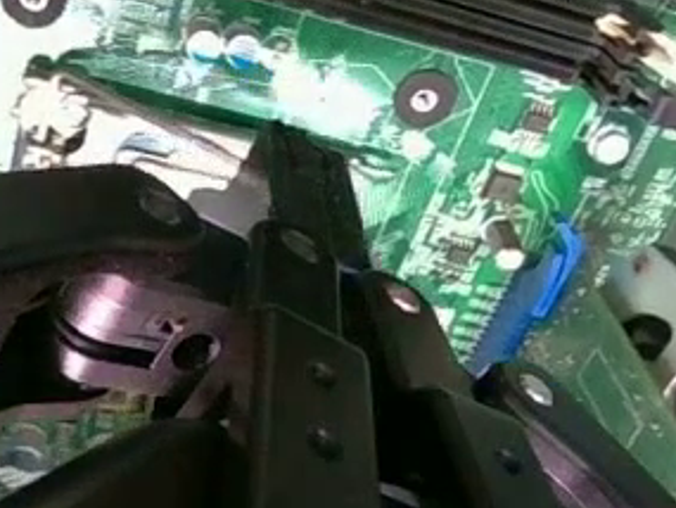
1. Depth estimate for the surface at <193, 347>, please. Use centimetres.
11.6 centimetres
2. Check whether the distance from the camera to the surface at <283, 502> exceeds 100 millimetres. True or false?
False
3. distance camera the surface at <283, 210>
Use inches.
5.2 inches
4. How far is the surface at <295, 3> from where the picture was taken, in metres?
0.165 metres
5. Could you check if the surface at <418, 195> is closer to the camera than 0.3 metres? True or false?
True
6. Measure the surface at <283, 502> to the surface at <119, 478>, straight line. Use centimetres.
1.4 centimetres
